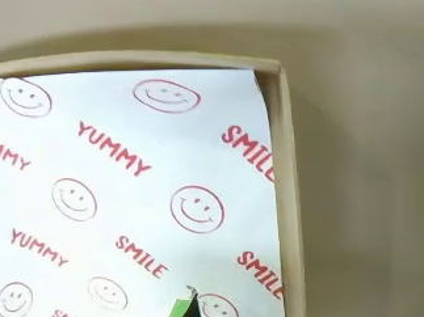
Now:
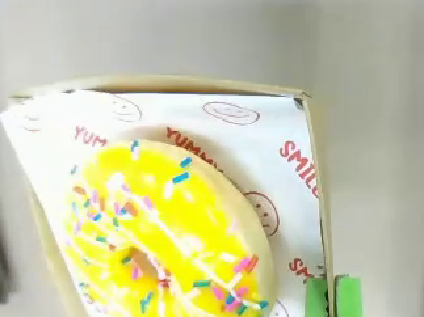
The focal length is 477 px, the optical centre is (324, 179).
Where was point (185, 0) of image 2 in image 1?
out of view
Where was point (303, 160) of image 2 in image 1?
moved
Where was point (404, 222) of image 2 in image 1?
out of view
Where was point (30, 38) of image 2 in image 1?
out of view
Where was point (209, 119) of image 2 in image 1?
moved
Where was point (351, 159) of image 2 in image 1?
out of view
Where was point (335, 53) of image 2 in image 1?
out of view
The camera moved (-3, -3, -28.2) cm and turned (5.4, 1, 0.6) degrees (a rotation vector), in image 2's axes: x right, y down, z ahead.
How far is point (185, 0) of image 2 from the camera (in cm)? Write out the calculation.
In image 1: out of view, so can't triangulate
Estimated depth ~ 36.3 cm
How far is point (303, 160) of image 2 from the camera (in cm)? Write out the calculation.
In image 1: it moved, so can't triangulate
Estimated depth ~ 15.1 cm
